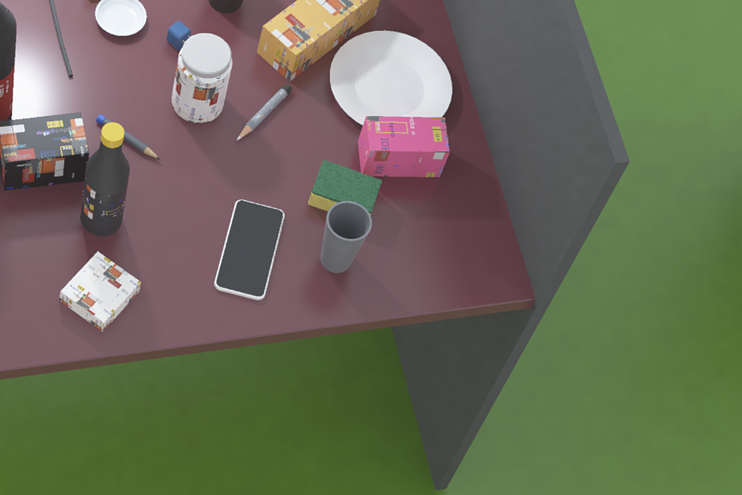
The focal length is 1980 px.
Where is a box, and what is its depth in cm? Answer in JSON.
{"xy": [100, 291], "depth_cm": 275.6}
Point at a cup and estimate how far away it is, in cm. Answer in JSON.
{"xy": [344, 235], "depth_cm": 286.8}
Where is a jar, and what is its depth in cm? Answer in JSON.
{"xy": [202, 78], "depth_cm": 285.6}
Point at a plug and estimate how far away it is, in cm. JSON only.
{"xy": [178, 35], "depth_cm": 298.6}
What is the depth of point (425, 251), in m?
2.920
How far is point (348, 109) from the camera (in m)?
3.000
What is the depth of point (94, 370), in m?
3.508
